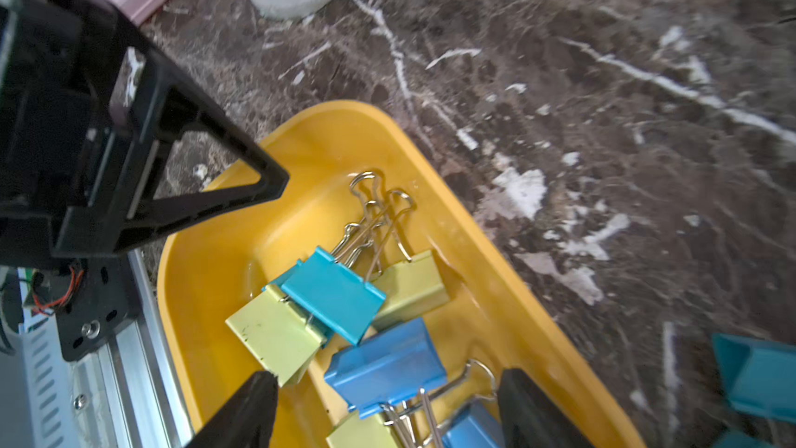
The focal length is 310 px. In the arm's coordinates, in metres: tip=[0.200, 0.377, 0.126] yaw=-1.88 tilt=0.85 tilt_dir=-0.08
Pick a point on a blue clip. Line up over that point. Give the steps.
Blue clip: at (385, 367)
Going straight down, the gripper lands at: (414, 370)
Error right in the image ≈ -0.013 m
Error up in the image ≈ 0.001 m
Image right, in the arm's axes = (cos(yaw), sin(yaw)) = (cos(-1.88), sin(-1.88)) = (-0.304, -0.953)
Image up, in the arm's axes = (-sin(yaw), cos(yaw)) = (0.953, -0.304)
Move = error right × image right + error up × image up = -0.013 × (-0.304, -0.953) + 0.001 × (0.953, -0.304) = (0.005, 0.012) m
Target = tip + move = (0.200, 0.377) + (0.005, 0.012) = (0.205, 0.389) m
Length of the move = √(0.005² + 0.012²) = 0.013 m
Lined up before moving (within 0.02 m)? 0.013 < 0.02, so yes
